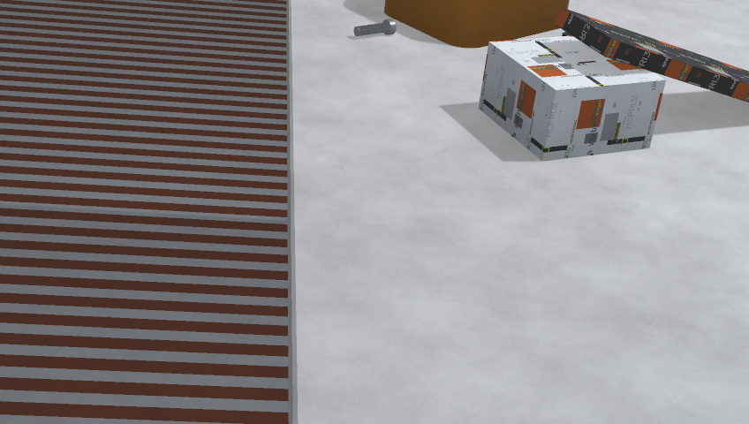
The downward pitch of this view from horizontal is 29°.
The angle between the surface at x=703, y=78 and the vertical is 0°.
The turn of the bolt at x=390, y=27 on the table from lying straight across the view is 34°.
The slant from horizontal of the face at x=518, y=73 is 90°.
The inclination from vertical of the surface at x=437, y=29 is 0°.
